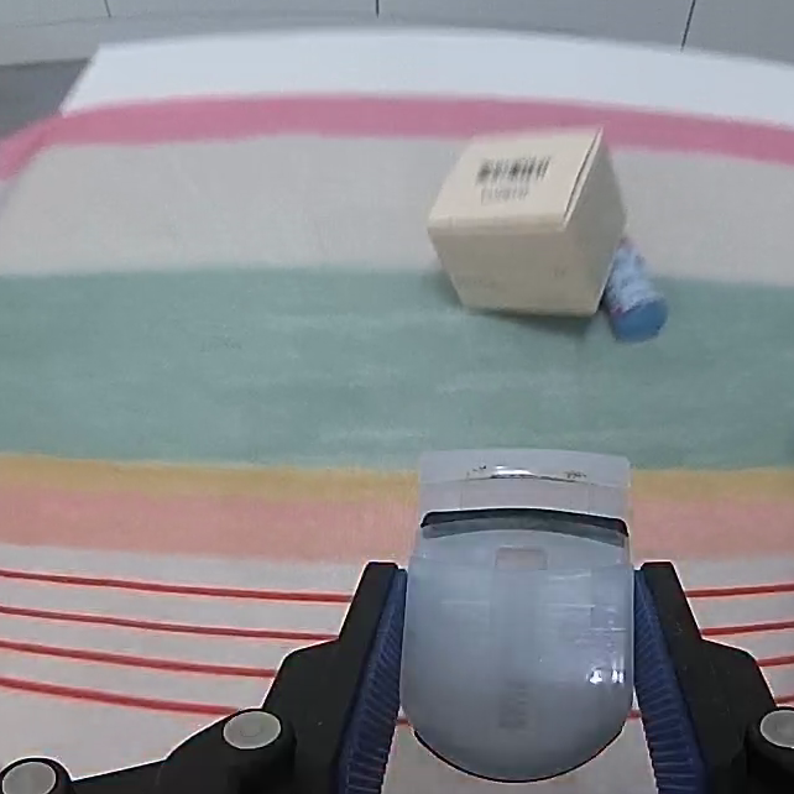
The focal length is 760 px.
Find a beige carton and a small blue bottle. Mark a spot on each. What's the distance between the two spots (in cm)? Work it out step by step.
Beige carton: pixel (527, 221), depth ≈ 22.8 cm
Small blue bottle: pixel (632, 296), depth ≈ 26.3 cm
Difference across the image ≈ 4.2 cm
Depth difference = 26.3 − 22.8 = 3.5 cm
Straight-line distance = √(difference across the image² + depth difference²) = √(4.2² + 3.5²) = 5.5 cm
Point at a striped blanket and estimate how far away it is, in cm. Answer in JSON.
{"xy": [221, 351], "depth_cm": 25.6}
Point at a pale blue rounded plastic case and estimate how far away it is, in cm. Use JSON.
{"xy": [518, 636], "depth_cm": 11.4}
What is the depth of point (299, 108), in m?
0.333
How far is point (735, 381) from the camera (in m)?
0.271
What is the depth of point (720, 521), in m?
0.240
